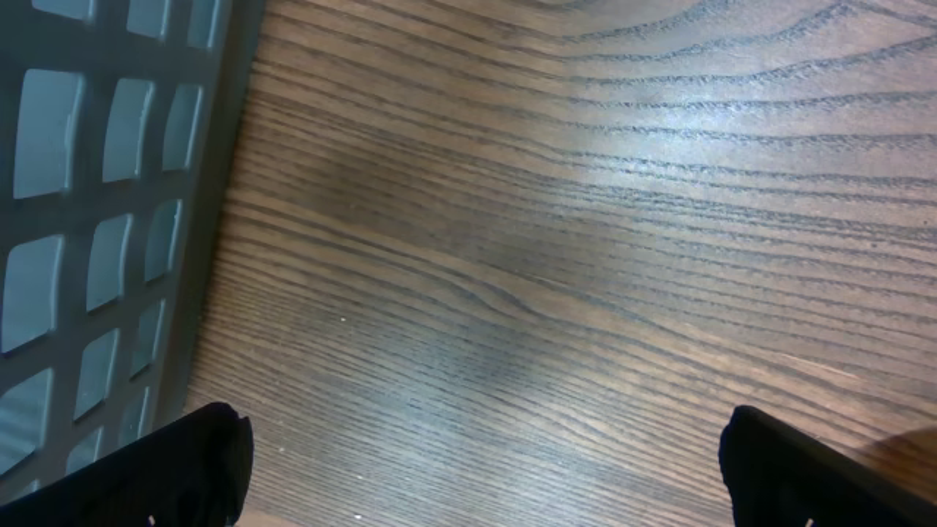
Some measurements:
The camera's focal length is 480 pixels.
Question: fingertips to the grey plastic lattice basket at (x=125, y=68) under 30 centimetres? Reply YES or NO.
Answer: YES.

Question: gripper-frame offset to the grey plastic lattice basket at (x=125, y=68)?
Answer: 7.8 centimetres left, 6.5 centimetres up and 4.5 centimetres forward.

